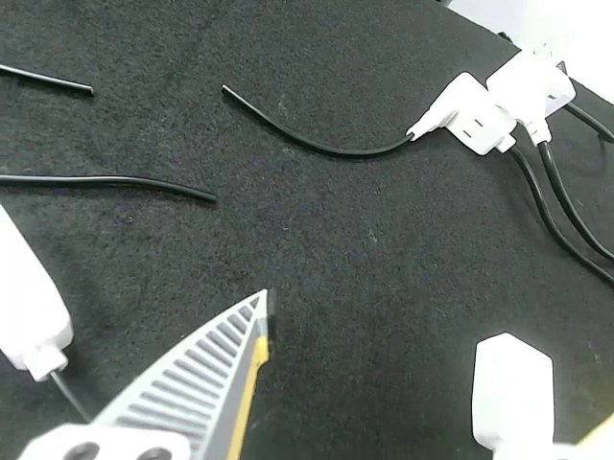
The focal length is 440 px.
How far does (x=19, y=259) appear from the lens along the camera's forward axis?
136mm

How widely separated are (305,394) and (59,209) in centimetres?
12.1

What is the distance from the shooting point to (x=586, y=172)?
33.0 cm

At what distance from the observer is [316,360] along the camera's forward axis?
0.18 meters

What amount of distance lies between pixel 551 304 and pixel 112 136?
0.25 metres

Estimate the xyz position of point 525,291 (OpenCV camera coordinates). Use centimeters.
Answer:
(13.0, 3.7, 24.8)

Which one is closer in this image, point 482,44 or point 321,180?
point 321,180

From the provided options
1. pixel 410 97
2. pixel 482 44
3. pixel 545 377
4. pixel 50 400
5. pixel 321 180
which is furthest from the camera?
pixel 482 44

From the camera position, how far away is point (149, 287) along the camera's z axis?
0.17 meters

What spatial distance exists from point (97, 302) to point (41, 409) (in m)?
0.04

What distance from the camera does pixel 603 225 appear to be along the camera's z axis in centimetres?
30.8

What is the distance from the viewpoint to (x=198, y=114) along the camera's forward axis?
0.710 feet

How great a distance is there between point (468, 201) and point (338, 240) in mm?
100

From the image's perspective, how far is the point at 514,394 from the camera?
0.585 feet

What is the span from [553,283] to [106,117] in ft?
0.85

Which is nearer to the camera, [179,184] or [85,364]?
[85,364]

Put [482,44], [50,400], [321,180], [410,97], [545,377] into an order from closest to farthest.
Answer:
[50,400]
[545,377]
[321,180]
[410,97]
[482,44]

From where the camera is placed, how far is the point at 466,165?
10.98 inches

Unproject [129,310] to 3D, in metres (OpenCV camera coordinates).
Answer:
(-0.062, 0.031, 0.163)

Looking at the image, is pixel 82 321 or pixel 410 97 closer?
pixel 82 321

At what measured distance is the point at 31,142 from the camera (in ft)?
0.58

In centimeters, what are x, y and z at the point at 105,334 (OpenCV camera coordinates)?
(-6.8, 3.8, 15.6)

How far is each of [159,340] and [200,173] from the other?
0.08 m
